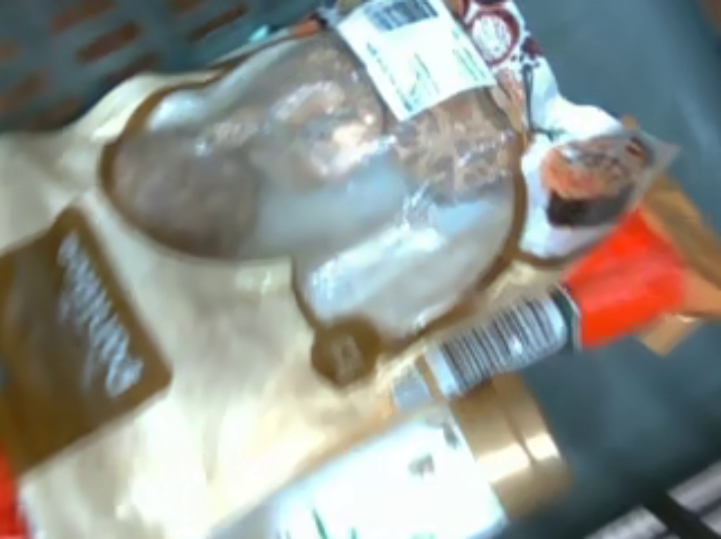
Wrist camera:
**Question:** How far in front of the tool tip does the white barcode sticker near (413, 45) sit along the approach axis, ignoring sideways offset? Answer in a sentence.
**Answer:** Along the tool axis, the white barcode sticker near (413, 45) sits beyond the tool tip by 18.5 cm.

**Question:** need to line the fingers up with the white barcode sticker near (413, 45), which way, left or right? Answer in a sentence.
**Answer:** In this image, the white barcode sticker near (413, 45) sits on the gripper's right.

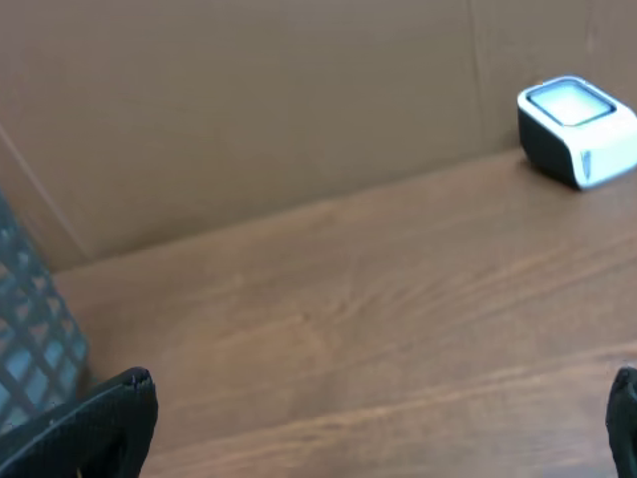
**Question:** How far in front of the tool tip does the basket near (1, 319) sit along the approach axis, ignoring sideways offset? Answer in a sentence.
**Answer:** Along the tool axis, the basket sits beyond the tool tip by 15.6 cm.

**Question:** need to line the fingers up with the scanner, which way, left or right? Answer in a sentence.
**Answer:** In this image, the scanner sits on the gripper's right.

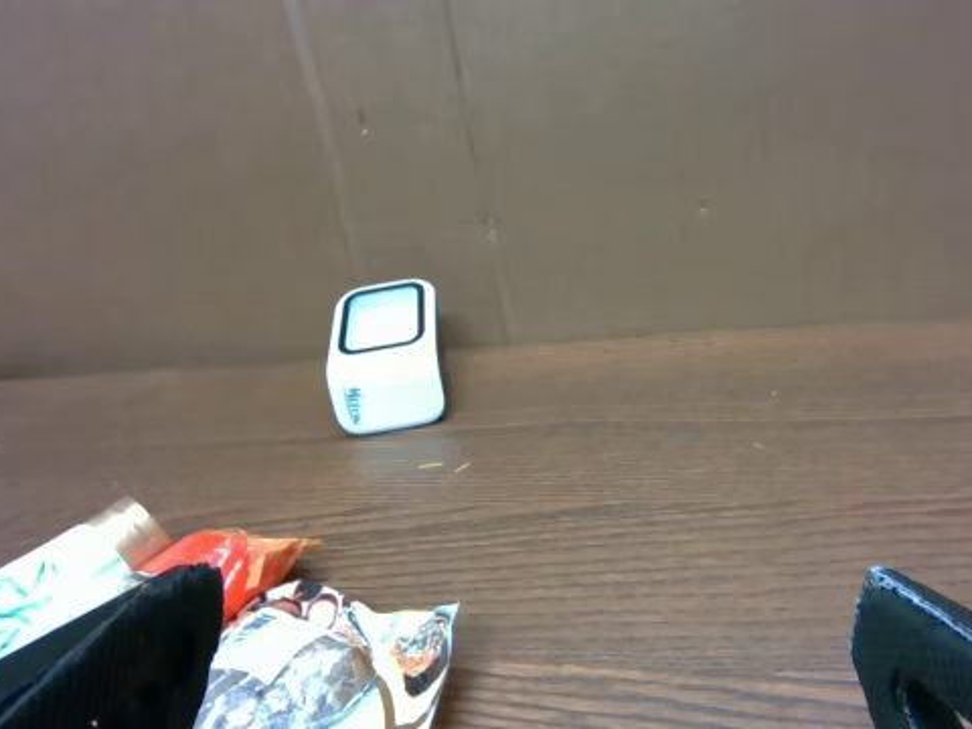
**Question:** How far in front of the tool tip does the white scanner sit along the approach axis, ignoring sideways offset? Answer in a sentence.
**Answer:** Along the tool axis, the white scanner sits beyond the tool tip by 40.3 cm.

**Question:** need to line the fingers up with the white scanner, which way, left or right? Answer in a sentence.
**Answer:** In this image, the white scanner sits on the gripper's left.

